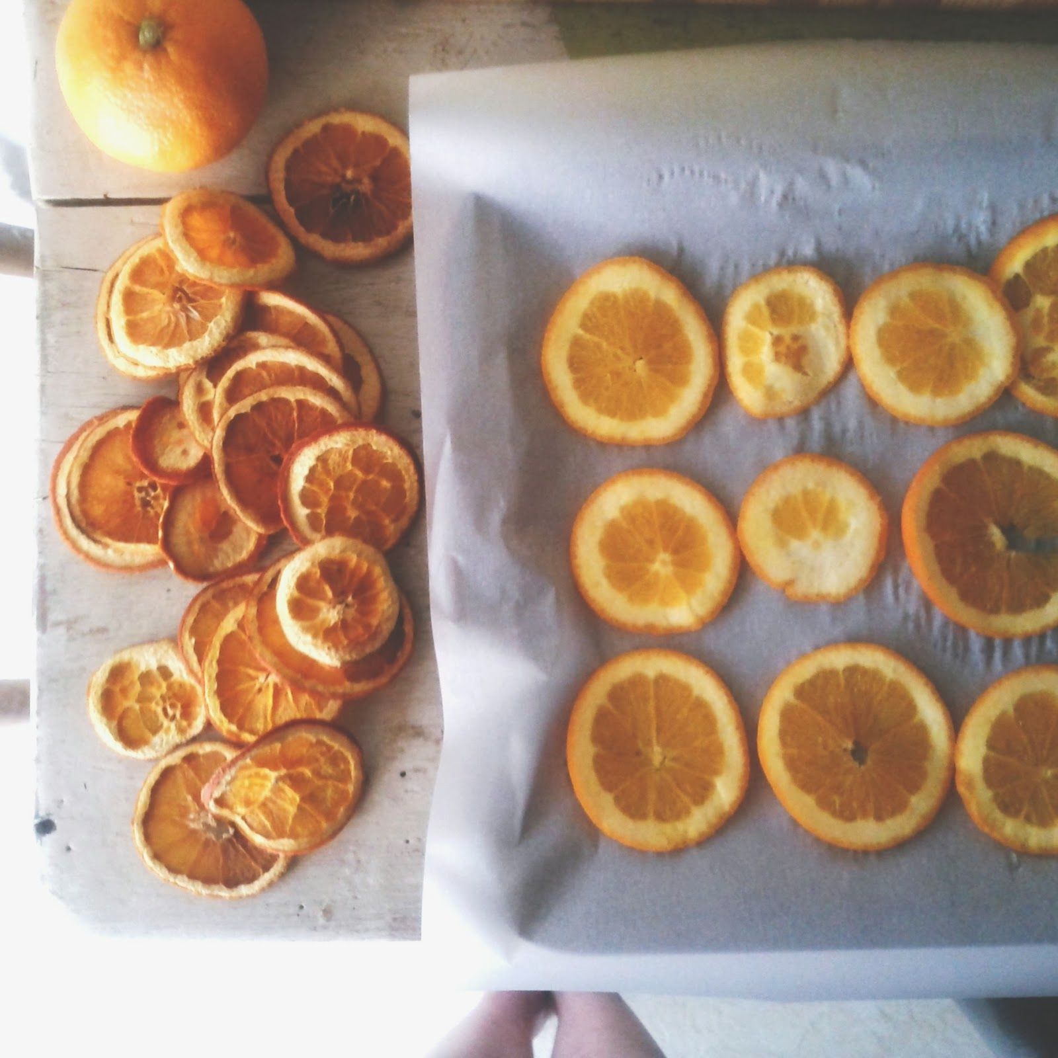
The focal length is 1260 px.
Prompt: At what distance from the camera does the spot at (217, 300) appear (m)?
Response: 0.463 m

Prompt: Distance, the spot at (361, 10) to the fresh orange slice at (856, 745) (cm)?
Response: 33.3 cm

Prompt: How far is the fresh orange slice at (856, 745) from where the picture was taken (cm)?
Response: 43.4 cm

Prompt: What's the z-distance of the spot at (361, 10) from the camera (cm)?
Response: 48.9 cm

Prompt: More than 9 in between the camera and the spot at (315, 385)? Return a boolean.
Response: true

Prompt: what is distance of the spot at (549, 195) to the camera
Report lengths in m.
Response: 0.449 m

